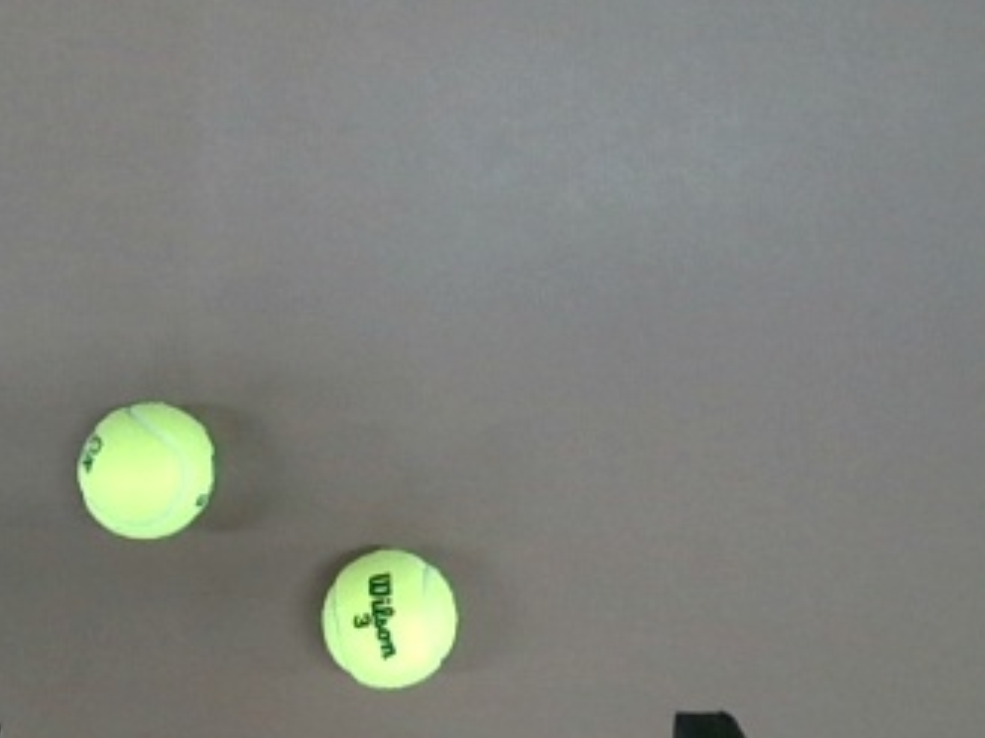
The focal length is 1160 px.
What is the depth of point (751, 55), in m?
0.599
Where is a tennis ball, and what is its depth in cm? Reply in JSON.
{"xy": [388, 617], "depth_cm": 56.2}
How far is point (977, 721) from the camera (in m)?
0.633
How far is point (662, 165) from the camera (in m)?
0.603
